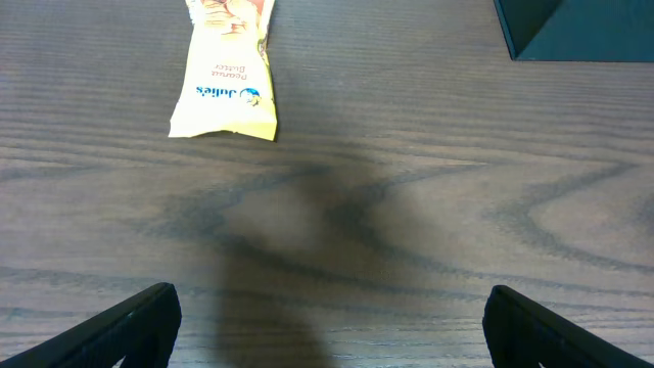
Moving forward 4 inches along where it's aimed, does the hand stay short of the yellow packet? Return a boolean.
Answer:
True
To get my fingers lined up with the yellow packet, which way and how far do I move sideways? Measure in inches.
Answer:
2.5 inches to the left.
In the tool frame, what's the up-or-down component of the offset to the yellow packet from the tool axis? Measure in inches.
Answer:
1.1 inches up.
